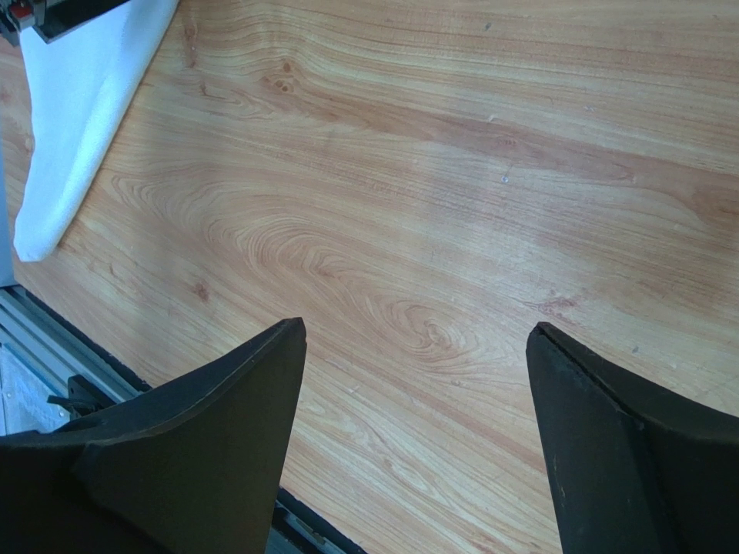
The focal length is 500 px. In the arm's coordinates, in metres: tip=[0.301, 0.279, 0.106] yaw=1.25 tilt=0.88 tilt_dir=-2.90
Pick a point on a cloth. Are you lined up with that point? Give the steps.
Cloth: pixel (85, 70)
Going straight down, the gripper lands at: (525, 284)
Gap right in the picture ≈ -0.369 m
Gap up in the picture ≈ 0.139 m
Picture right, in the arm's axes = (cos(yaw), sin(yaw)) = (cos(1.25), sin(1.25)) = (0.315, 0.949)
Picture up, in the arm's axes = (-sin(yaw), cos(yaw)) = (-0.949, 0.315)
Move = gap right × picture right + gap up × picture up = -0.369 × (0.315, 0.949) + 0.139 × (-0.949, 0.315) = (-0.248, -0.306) m
Goal = tip + move = (0.301, 0.279) + (-0.248, -0.306) = (0.053, -0.027) m
Length of the move = √((-0.248)² + (-0.306)²) = 0.394 m
Lined up (within 0.02 m)? 0.394 ≥ 0.02, so no
